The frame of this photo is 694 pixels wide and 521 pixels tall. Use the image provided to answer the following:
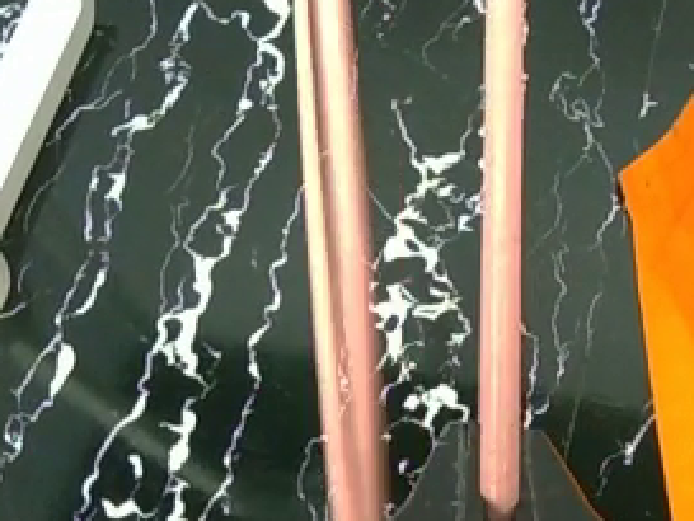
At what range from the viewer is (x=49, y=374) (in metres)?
0.500

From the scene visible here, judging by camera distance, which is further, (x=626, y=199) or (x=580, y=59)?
(x=580, y=59)

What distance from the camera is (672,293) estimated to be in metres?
0.451

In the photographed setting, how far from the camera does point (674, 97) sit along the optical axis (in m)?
0.517

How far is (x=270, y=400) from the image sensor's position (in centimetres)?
47.6

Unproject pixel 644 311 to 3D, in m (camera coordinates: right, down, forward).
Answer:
(0.143, 0.024, 0.464)

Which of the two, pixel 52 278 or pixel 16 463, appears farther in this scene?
pixel 52 278

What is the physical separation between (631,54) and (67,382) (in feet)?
1.100

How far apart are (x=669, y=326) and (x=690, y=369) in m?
0.024

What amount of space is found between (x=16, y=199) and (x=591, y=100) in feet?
0.991

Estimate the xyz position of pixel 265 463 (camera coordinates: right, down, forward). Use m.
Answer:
(-0.036, 0.093, 0.462)

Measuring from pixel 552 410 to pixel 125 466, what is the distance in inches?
7.79

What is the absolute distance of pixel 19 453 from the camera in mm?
484

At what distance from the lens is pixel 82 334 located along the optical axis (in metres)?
0.508

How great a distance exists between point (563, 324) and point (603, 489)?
83 mm

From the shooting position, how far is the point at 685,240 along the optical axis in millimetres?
431

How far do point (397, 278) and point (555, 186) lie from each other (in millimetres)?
94

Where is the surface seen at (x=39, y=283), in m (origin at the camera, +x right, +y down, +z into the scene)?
(-0.150, 0.012, 0.524)

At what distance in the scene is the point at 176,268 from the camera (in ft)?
1.693

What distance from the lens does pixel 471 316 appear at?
47.9 centimetres

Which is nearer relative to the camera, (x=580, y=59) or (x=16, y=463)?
(x=16, y=463)
